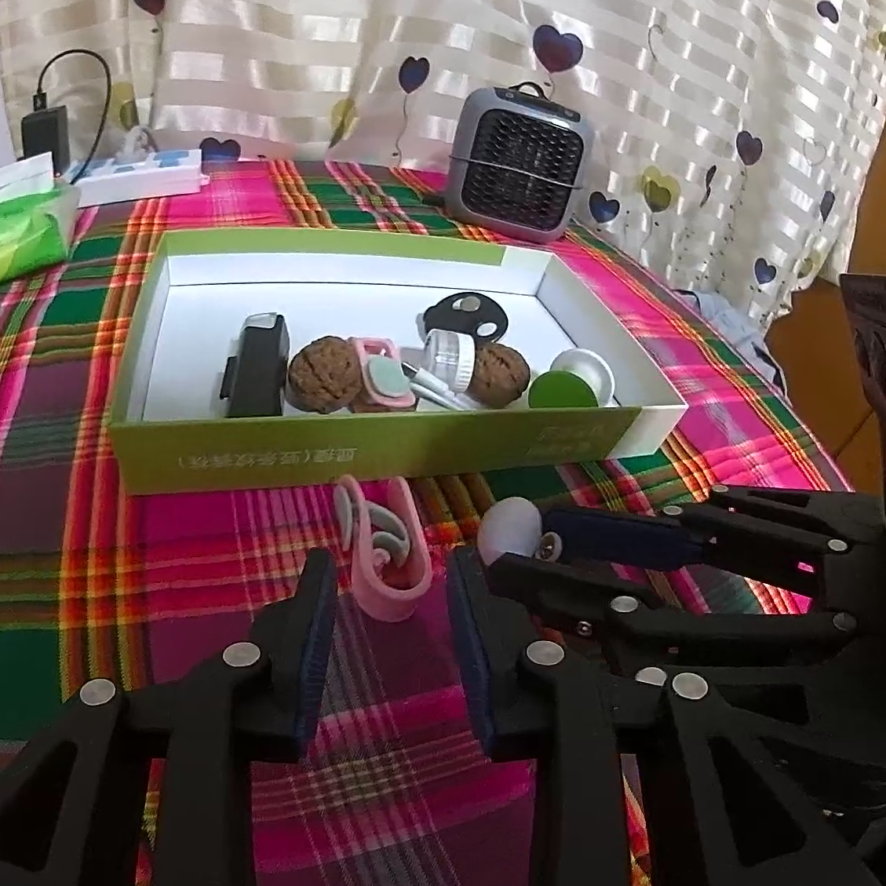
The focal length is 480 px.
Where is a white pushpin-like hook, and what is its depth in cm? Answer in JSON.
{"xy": [510, 528], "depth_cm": 15.3}
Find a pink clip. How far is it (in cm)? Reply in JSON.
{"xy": [382, 557], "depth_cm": 14.0}
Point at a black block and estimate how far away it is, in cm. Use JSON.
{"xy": [257, 366], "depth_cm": 17.1}
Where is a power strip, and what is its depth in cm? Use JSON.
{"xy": [138, 170], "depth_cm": 33.1}
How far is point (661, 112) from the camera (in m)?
0.491
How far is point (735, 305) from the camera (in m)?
0.739
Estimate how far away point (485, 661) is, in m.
0.080
